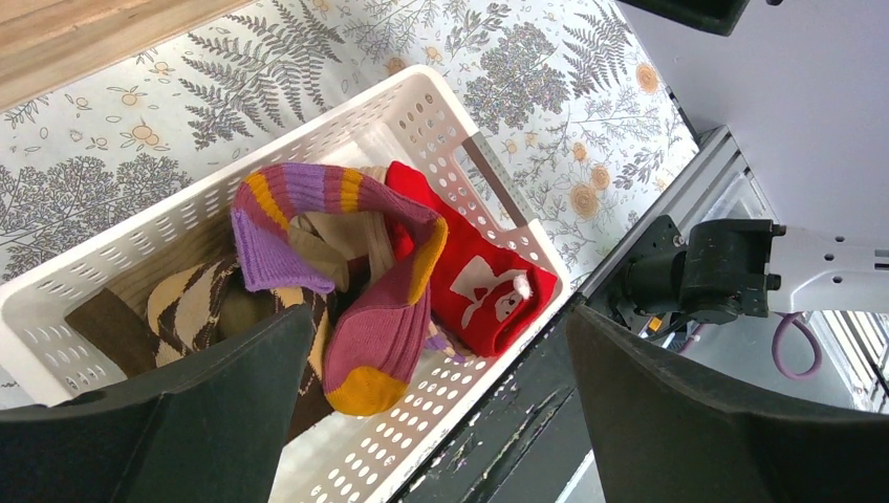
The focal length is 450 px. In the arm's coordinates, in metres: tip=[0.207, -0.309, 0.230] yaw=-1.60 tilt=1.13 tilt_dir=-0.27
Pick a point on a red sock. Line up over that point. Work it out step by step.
Red sock: pixel (479, 308)
Spot straight below the gripper: (328, 329)
Gap right in the picture ≈ 0.120 m
Gap up in the picture ≈ 0.021 m
Picture right, in the arm's axes = (cos(yaw), sin(yaw)) = (cos(-1.60), sin(-1.60)) = (-0.029, -1.000)
Picture up, in the arm's axes = (-sin(yaw), cos(yaw)) = (1.000, -0.029)
Move = gap right × picture right + gap up × picture up = 0.120 × (-0.029, -1.000) + 0.021 × (1.000, -0.029) = (0.018, -0.121) m
Goal = tip + move = (0.207, -0.309) + (0.018, -0.121) = (0.225, -0.430) m
Distance to move = √(0.018² + (-0.121)²) = 0.122 m
Lined up to begin with (within 0.02 m)? 0.122 ≥ 0.02, so no
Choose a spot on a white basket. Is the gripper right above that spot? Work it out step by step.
White basket: pixel (353, 458)
Spot straight below the gripper: (328, 329)
Gap right in the picture ≈ 0.033 m
Gap up in the picture ≈ -0.088 m
Picture right, in the arm's axes = (cos(yaw), sin(yaw)) = (cos(-1.60), sin(-1.60)) = (-0.029, -1.000)
Picture up, in the arm's axes = (-sin(yaw), cos(yaw)) = (1.000, -0.029)
Move = gap right × picture right + gap up × picture up = 0.033 × (-0.029, -1.000) + (-0.088) × (1.000, -0.029) = (-0.089, -0.030) m
Goal = tip + move = (0.207, -0.309) + (-0.089, -0.030) = (0.118, -0.339) m
Distance to move = √((-0.089)² + (-0.030)²) = 0.094 m
Lined up (within 0.02 m)? 0.094 ≥ 0.02, so no
